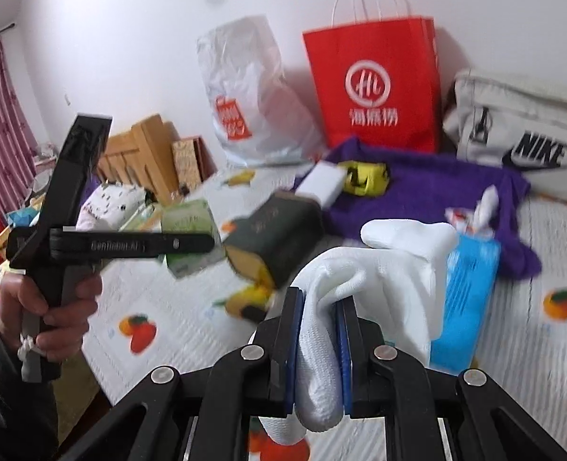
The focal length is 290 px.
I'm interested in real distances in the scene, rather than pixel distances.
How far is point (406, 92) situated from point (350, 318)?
47.2 centimetres

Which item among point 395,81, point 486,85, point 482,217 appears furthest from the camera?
point 395,81

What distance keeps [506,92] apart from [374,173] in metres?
0.27

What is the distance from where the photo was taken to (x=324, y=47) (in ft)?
1.50

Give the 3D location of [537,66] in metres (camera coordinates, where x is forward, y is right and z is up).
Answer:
(0.327, 0.474, 0.316)

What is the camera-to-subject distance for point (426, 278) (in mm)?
109

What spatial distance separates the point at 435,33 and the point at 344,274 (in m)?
0.57

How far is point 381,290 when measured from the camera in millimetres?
112

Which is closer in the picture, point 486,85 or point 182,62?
point 486,85

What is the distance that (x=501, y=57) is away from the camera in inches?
14.38

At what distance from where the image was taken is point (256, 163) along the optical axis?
25.46 inches

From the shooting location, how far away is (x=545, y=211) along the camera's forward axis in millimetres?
305

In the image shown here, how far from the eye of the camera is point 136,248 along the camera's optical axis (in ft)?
0.60

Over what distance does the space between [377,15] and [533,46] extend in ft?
1.07

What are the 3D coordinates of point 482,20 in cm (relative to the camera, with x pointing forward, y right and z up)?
(34.3, 36.0, 39.9)

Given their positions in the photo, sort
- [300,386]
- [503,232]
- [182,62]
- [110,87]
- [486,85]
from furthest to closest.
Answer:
1. [110,87]
2. [182,62]
3. [486,85]
4. [503,232]
5. [300,386]

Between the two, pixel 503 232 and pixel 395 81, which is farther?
pixel 395 81

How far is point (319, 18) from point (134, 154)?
3.188 ft

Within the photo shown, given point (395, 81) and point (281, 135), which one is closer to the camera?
point (395, 81)

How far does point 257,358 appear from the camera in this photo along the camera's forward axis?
0.236 ft

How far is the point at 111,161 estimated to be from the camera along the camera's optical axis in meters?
1.38

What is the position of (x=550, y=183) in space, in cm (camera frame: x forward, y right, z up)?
(30.6, 41.0, 7.1)

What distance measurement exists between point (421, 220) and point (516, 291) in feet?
0.55
